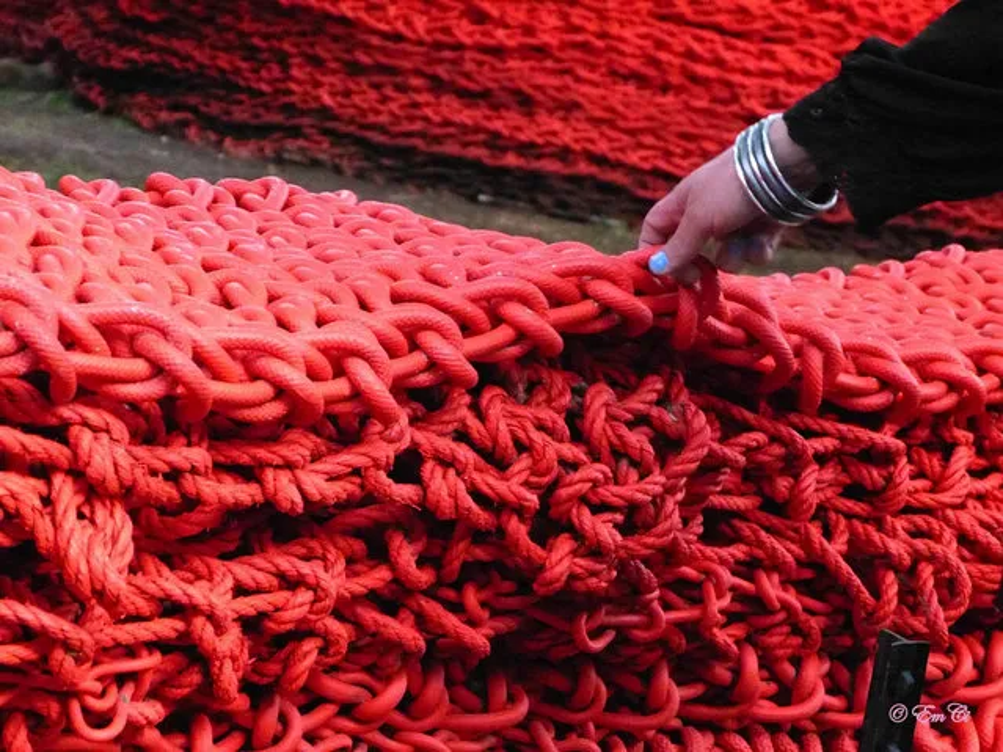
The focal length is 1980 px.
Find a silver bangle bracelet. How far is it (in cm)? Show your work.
Location: (773, 179)
Edges: (738, 135), (806, 220)
Size in the image = sqrt((806 - 738)**2 + (220 - 135)**2) = 109 px
Physical size ~ 6.5 cm
Distance = focal length * physical size / size in the image = 1980 * 6.5 / 109 = 118.1 cm
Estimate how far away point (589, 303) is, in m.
1.201
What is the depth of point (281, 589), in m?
1.112
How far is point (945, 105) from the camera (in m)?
1.149
